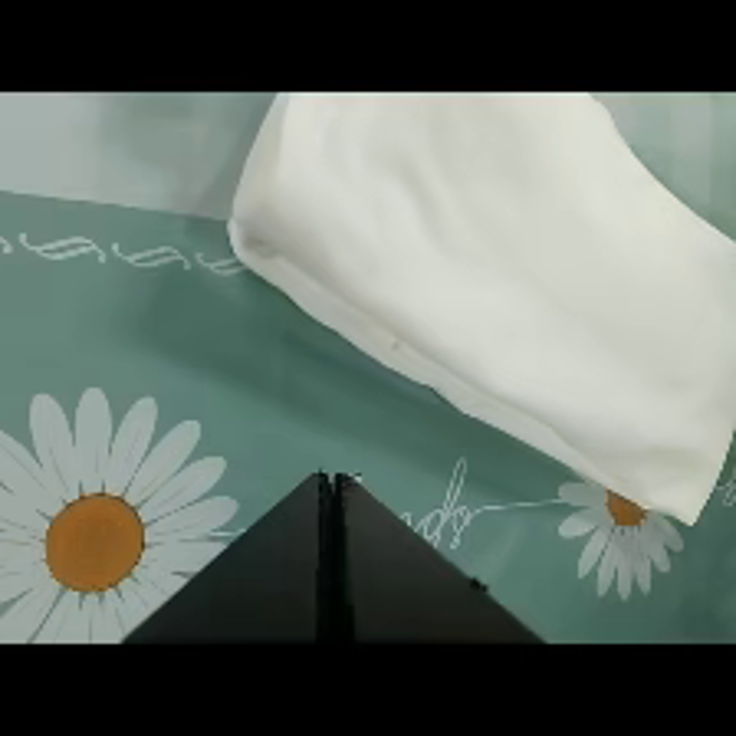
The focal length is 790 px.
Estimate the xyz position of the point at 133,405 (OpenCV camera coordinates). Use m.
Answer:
(-0.082, 0.010, 0.310)

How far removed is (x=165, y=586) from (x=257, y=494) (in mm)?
53

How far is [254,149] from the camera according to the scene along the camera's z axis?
13.21 inches

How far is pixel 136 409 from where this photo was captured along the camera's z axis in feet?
1.021

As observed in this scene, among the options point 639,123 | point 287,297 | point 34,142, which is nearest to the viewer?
point 34,142

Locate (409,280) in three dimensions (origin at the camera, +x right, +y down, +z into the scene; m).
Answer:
(0.030, -0.045, 0.357)

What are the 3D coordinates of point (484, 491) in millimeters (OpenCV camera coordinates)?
(73, 57, 409)

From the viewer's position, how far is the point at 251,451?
1.109ft

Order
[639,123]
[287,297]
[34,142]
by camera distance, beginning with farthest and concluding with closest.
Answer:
1. [639,123]
2. [287,297]
3. [34,142]

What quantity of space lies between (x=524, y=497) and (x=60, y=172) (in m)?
0.279

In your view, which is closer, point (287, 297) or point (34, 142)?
point (34, 142)

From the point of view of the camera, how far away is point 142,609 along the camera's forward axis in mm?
313

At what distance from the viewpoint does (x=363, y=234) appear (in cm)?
34.5

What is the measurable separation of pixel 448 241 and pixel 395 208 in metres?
0.032

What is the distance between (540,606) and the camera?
432mm

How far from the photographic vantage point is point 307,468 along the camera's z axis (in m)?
0.353

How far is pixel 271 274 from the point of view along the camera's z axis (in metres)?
0.341

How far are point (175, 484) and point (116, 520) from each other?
2.7 cm

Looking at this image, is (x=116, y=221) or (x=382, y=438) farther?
(x=382, y=438)

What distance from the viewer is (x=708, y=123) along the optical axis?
50.5 cm

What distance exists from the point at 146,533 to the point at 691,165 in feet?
1.313

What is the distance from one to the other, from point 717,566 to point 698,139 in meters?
0.277
